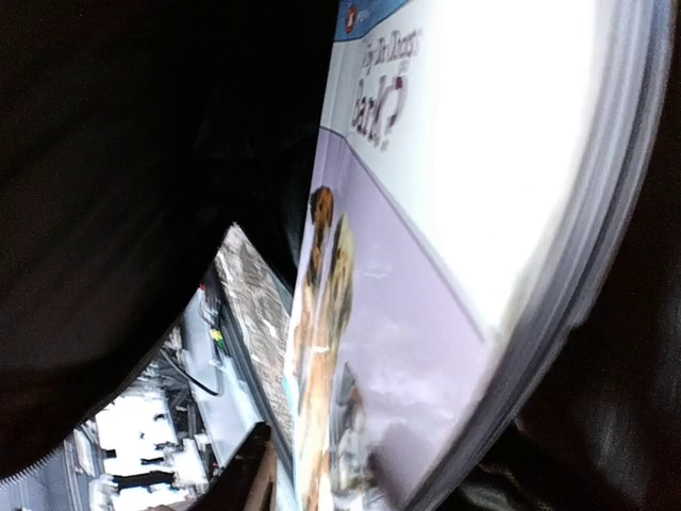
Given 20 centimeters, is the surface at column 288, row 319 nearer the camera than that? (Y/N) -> N
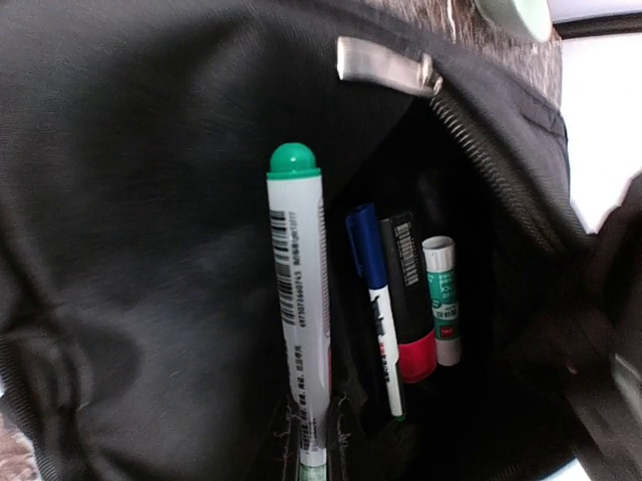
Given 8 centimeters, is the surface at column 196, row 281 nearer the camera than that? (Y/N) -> N
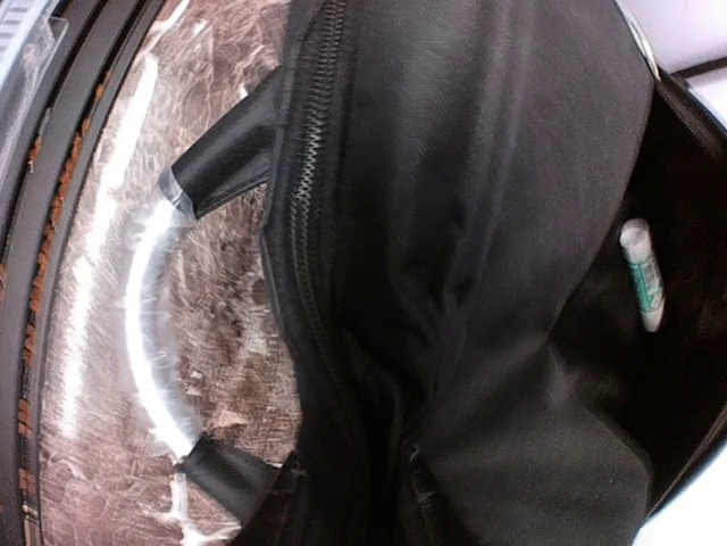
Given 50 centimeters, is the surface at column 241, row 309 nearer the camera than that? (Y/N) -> Y
